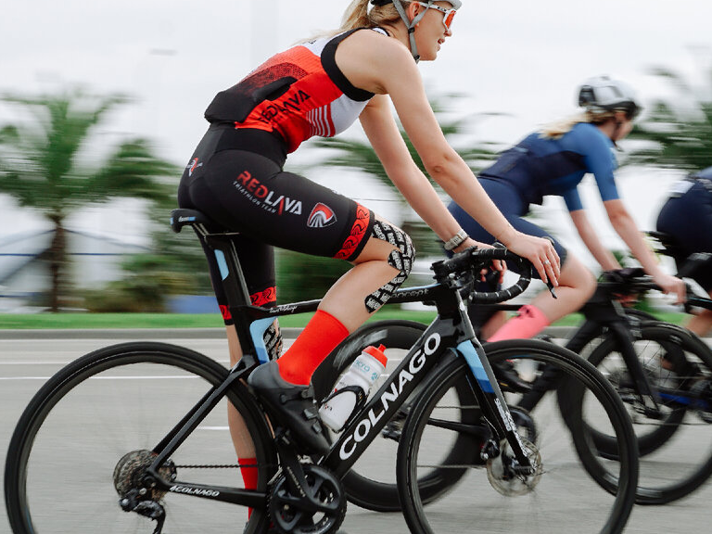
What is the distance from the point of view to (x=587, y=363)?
376 centimetres

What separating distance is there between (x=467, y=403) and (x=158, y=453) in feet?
3.26

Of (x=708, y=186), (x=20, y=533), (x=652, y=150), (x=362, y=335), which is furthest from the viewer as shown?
(x=652, y=150)

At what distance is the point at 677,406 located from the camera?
5162 millimetres

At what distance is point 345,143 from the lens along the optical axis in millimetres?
20305

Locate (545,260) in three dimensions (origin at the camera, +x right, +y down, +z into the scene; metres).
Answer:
(0.58, -0.02, 3.54)

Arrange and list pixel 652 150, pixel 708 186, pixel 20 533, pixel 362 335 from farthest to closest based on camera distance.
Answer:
pixel 652 150, pixel 708 186, pixel 362 335, pixel 20 533

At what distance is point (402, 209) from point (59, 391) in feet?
52.6

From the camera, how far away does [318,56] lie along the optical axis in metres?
3.49

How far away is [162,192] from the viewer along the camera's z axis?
848 inches

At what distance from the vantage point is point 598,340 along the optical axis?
5.15 m

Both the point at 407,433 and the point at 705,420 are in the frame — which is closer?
the point at 407,433

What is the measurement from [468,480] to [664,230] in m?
2.81

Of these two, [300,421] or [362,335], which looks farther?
[362,335]

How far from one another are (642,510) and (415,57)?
7.67 ft

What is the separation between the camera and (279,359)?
352cm

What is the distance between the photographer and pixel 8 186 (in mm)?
21090

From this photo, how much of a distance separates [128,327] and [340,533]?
10.9 m

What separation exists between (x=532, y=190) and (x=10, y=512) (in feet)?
9.88

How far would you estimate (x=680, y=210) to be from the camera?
19.8 feet

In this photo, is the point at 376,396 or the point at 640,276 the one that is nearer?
the point at 376,396

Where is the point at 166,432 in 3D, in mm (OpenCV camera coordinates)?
(-565, 493, 3440)

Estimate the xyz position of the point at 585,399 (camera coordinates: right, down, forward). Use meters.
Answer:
(0.76, 0.44, 3.82)
